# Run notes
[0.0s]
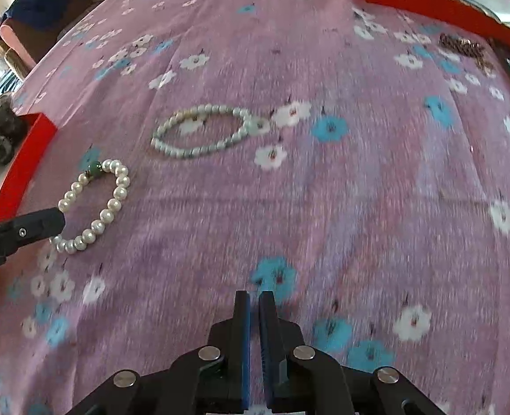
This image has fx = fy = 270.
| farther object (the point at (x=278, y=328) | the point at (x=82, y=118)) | the point at (x=82, y=118) |
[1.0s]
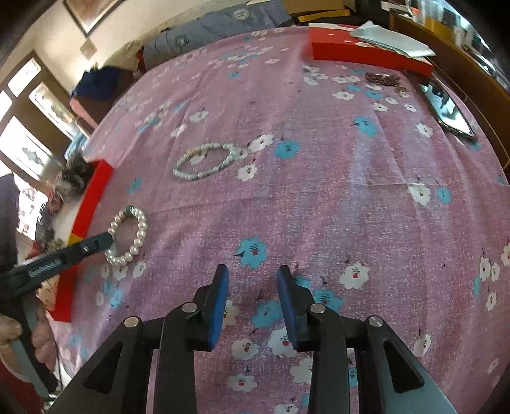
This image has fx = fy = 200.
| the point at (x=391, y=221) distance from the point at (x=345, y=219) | 0.038 metres |
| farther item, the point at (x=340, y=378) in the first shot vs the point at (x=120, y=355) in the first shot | the point at (x=120, y=355) in the first shot |
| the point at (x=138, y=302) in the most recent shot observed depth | 0.148 metres |
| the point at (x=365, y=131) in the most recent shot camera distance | 0.157 metres |
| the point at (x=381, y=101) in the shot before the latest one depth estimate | 0.167 metres |
